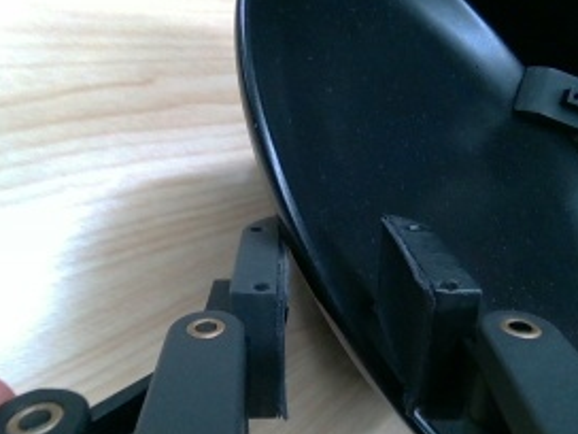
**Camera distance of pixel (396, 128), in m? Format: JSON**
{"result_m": 0.190}

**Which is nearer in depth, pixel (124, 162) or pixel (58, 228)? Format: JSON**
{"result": "pixel (58, 228)"}

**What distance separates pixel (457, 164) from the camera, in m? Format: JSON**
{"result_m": 0.200}

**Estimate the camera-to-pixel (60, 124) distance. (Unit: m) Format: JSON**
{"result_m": 0.182}

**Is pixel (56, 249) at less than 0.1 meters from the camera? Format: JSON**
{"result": false}

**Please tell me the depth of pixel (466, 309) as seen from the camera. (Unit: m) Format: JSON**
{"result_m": 0.075}

